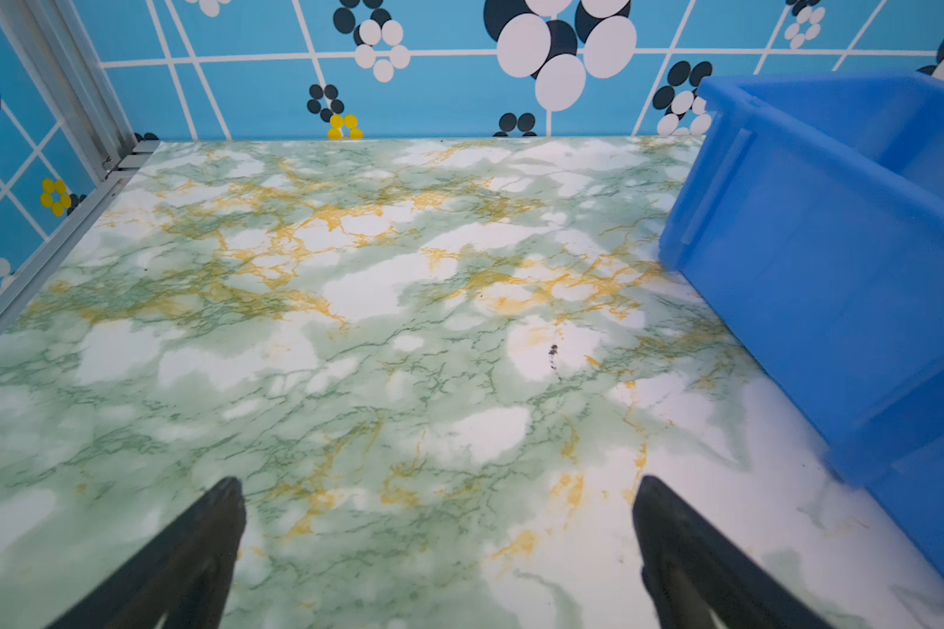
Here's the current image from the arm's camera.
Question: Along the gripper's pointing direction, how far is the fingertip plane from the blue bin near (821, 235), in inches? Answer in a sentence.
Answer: Ignoring sideways offset, the blue bin near (821, 235) is ahead of the fingertips along the tool axis by 4.5 inches.

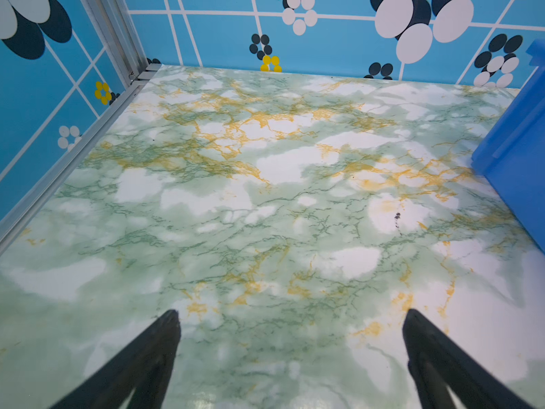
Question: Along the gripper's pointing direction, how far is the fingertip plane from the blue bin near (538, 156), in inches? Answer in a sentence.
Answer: Ignoring sideways offset, the blue bin near (538, 156) is ahead of the fingertips along the tool axis by 4.9 inches.

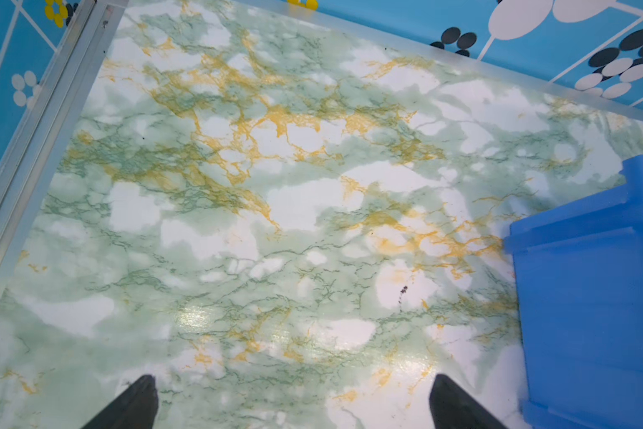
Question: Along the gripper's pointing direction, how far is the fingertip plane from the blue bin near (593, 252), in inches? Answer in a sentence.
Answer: Ignoring sideways offset, the blue bin near (593, 252) is ahead of the fingertips along the tool axis by 4.5 inches.

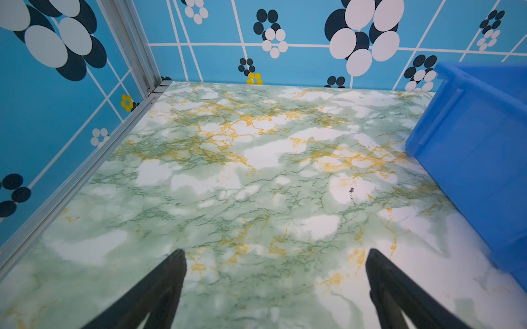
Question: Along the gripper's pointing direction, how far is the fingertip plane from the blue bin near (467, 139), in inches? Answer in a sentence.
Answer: Ignoring sideways offset, the blue bin near (467, 139) is ahead of the fingertips along the tool axis by 4.8 inches.

